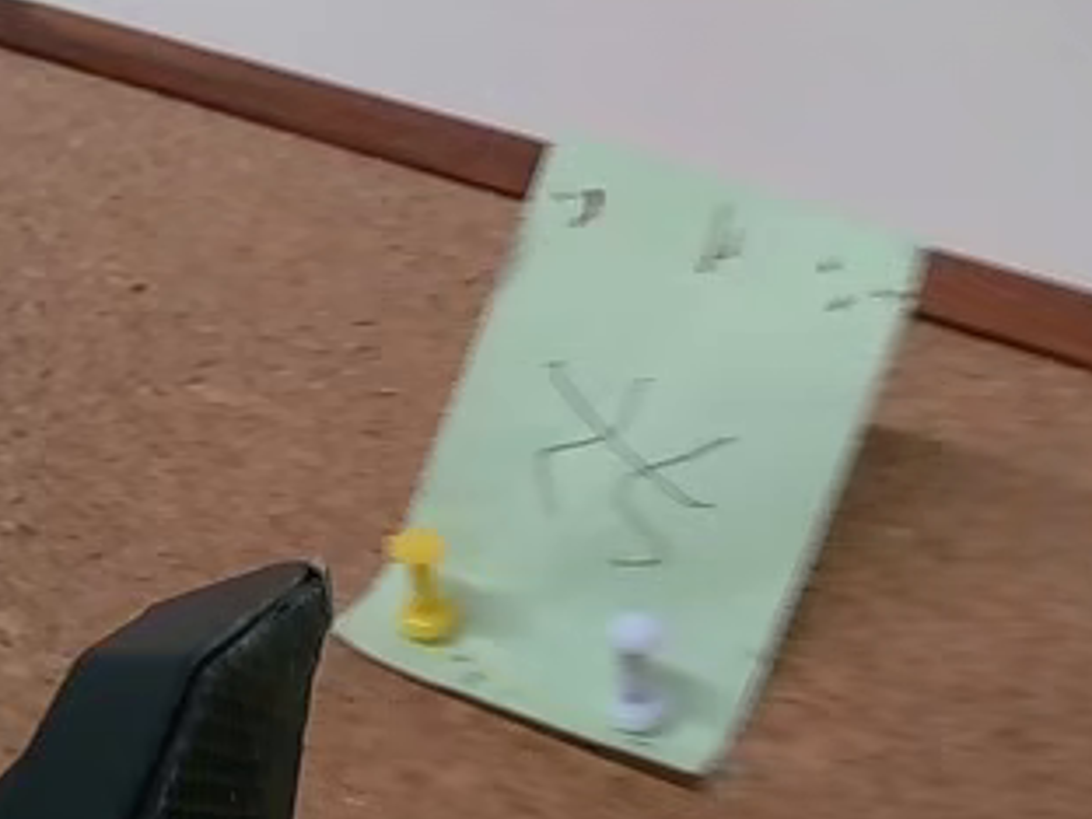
<question>If the yellow pushpin at (x=421, y=586) and the white pushpin at (x=638, y=666) exchange spots in this image, where does the white pushpin at (x=638, y=666) sit relative to the yellow pushpin at (x=421, y=586), left or right?</question>
<answer>left</answer>
<question>Which way would a fan aimed from the green note at the yellow pushpin at (x=421, y=586) push the air, left or right as seen by the camera?</question>
<answer>left</answer>
<question>Scanning the photo bottom row first and moving up, which gets encountered later, the green note or the white pushpin at (x=638, y=666)?</question>
<answer>the green note</answer>
